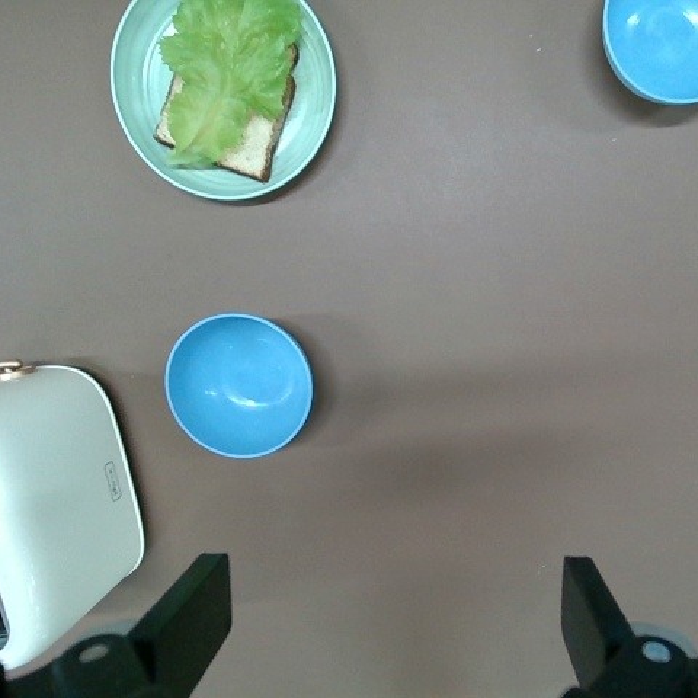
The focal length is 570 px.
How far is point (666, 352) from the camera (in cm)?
54.5
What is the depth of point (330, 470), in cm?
57.7
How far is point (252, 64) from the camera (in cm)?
48.0
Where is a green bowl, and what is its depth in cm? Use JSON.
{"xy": [141, 79], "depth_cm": 50.4}
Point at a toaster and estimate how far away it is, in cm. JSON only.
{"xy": [54, 522], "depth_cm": 46.2}
